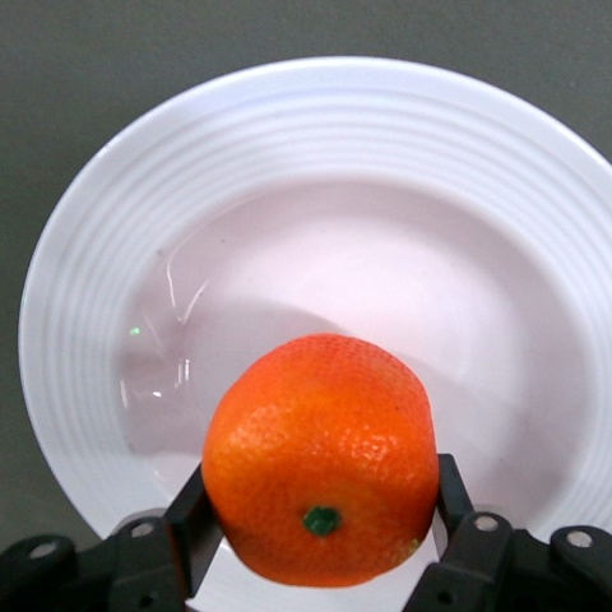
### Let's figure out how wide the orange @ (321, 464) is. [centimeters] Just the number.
6

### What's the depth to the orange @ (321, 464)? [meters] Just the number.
0.12

